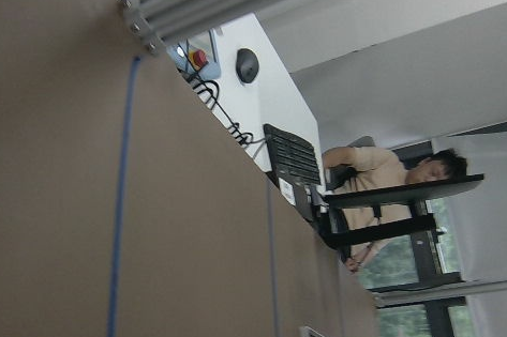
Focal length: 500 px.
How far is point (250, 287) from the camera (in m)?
0.725
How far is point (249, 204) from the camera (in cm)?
79.3
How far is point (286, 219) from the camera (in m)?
0.944
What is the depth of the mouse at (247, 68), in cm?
127.3
